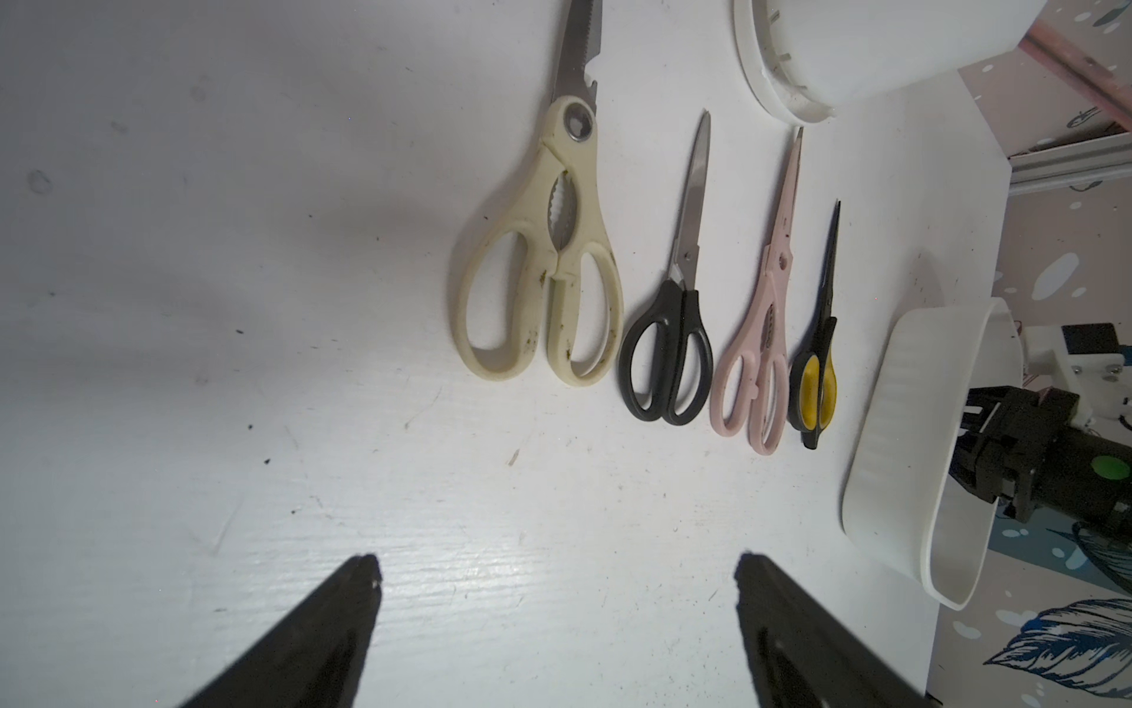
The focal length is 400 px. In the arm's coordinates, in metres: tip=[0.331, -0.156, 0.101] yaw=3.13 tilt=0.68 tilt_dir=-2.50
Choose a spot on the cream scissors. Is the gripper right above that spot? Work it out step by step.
Cream scissors: pixel (552, 276)
Where the gripper would land: (448, 460)
Error right in the picture ≈ 0.045 m
Error up in the picture ≈ 0.074 m
Picture right, in the arm's axes = (cos(yaw), sin(yaw)) = (cos(3.13), sin(3.13)) = (-1.000, 0.012)
Picture up, in the arm's axes = (-sin(yaw), cos(yaw)) = (-0.012, -1.000)
Move = error right × picture right + error up × picture up = 0.045 × (-1.000, 0.012) + 0.074 × (-0.012, -1.000) = (-0.046, -0.073) m
New position = tip + move = (0.331, -0.156) + (-0.046, -0.073) = (0.285, -0.229) m
Distance to move = √((-0.046)² + (-0.073)²) = 0.086 m
Lined up (within 0.02 m)? 0.086 ≥ 0.02, so no
